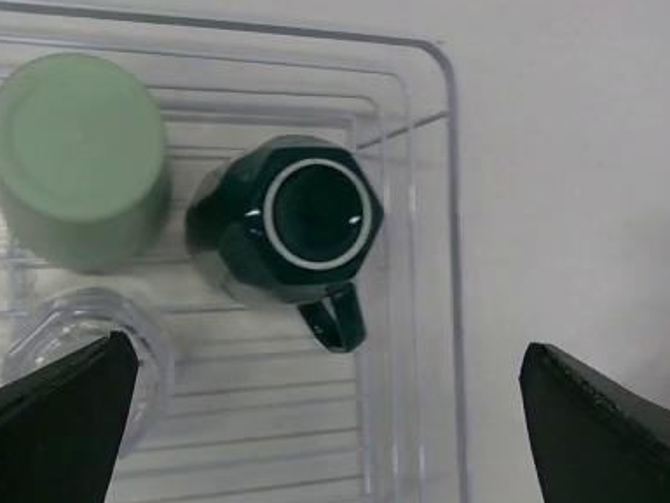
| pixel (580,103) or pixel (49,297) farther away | pixel (580,103) |
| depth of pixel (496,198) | 46.9 centimetres |
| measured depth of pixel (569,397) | 11.7 centimetres |
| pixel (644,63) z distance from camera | 51.4 centimetres |
